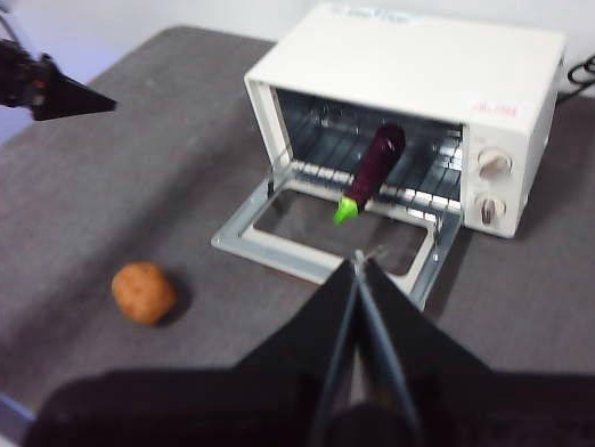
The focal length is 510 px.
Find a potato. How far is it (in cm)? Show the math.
Location: (144, 293)
Edge pixels: (121, 269), (164, 313)
Apparent size = sqrt((164 - 121)^2 + (313 - 269)^2) = 62 px
True size: about 7.8 cm
Depth = focal length * true size / apparent size = 510 * 7.8 / 62 = 64.2 cm
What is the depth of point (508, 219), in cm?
63.2
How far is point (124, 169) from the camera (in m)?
0.853
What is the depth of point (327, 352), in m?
0.085
